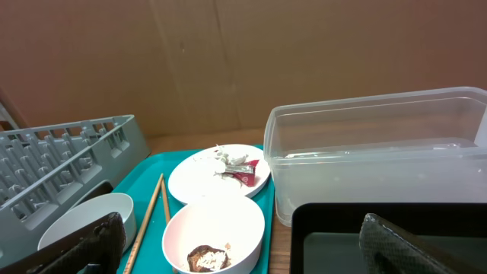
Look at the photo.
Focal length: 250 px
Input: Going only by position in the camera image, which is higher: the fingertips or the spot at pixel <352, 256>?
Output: The fingertips are higher in the camera image.
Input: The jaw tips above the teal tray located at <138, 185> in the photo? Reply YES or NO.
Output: NO.
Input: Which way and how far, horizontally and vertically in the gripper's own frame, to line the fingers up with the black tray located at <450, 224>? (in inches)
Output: Shift 8.8 in right and 4.9 in down.
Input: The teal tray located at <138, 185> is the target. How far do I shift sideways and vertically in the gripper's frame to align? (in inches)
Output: Move 8.1 in left and 8.7 in down.
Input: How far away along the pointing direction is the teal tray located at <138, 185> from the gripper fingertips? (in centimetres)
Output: That'd be 32.9 cm.
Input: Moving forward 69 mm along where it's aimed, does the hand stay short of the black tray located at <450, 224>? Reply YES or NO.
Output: YES
